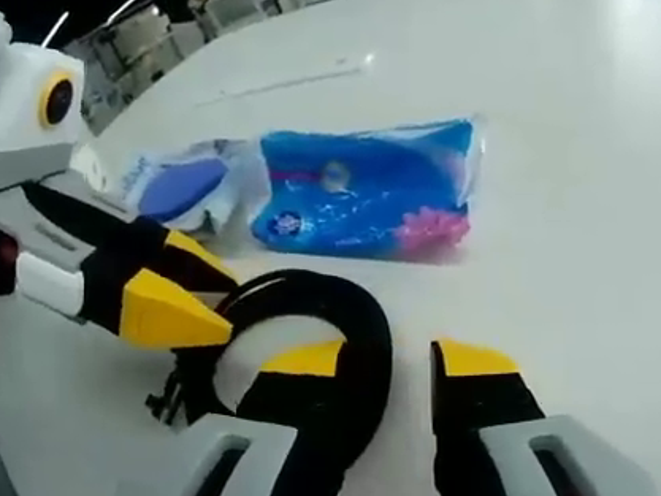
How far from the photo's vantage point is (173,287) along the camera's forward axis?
0.422 ft

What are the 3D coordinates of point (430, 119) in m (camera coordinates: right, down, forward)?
(0.074, -0.095, 0.229)

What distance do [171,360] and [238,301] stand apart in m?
0.060

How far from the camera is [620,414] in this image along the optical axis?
7.9cm

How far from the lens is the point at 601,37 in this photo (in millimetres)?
231

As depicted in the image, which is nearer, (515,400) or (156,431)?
(515,400)

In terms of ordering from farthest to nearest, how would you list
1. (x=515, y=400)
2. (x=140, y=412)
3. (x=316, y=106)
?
(x=316, y=106) → (x=140, y=412) → (x=515, y=400)

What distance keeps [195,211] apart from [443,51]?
0.975 feet

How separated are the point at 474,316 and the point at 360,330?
4.9 cm

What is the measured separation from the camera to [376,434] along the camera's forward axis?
0.118 meters

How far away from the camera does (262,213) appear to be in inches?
8.29

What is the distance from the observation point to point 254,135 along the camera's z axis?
31.0 cm

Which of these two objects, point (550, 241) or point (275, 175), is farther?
point (275, 175)

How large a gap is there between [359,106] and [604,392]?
0.276 metres

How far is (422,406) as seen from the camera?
0.388 ft

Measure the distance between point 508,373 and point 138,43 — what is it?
5.513 m

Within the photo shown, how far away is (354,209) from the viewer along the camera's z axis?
7.40 inches

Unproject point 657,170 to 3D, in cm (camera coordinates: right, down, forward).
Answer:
(19.3, -3.7, 12.5)

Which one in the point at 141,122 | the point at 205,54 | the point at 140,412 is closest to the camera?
the point at 140,412

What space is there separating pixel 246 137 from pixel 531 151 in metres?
0.257

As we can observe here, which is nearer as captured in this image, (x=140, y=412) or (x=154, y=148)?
(x=140, y=412)

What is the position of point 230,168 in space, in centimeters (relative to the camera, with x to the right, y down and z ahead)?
(-8.3, -6.2, 26.1)

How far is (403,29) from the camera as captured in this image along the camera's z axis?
1.285 ft
